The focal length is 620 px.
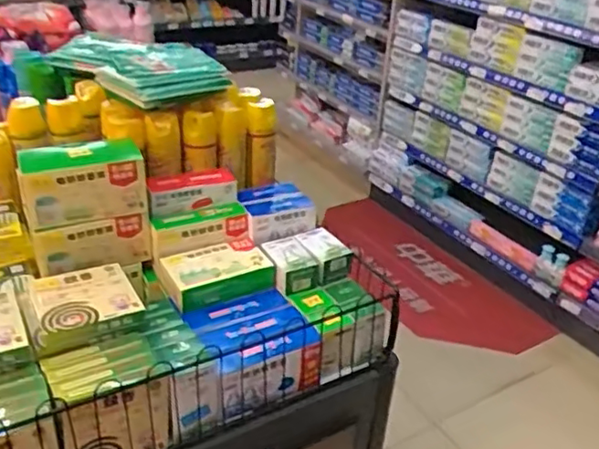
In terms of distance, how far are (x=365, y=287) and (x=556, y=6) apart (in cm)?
152.4

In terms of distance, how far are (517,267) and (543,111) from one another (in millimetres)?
606

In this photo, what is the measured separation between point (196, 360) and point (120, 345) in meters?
0.115

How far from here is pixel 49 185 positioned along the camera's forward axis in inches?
38.60

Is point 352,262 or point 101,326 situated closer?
point 101,326

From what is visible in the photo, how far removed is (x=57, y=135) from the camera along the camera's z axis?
4.072ft

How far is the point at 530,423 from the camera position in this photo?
6.665 ft

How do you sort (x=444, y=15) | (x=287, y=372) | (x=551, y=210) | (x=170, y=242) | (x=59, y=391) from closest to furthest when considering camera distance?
(x=59, y=391), (x=287, y=372), (x=170, y=242), (x=551, y=210), (x=444, y=15)

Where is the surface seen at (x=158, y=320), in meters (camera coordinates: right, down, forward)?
(-0.222, 0.151, 0.978)

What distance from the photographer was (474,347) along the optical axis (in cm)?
225.6

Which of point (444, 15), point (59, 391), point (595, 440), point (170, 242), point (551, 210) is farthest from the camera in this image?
point (444, 15)

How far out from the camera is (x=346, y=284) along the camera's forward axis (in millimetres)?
1122

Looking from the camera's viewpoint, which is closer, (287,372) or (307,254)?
(287,372)

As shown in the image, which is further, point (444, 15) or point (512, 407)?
point (444, 15)

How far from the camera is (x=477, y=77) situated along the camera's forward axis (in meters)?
2.452

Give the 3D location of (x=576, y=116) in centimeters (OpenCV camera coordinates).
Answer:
(95.4, -37.3, 214.2)

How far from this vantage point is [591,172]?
2.143 m

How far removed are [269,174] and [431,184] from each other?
1674 millimetres

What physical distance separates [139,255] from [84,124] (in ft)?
1.064

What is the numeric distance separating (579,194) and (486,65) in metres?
0.630

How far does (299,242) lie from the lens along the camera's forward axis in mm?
1181

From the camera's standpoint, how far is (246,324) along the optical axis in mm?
1035

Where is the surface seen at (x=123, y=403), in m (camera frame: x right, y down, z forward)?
(-0.240, 0.245, 0.849)
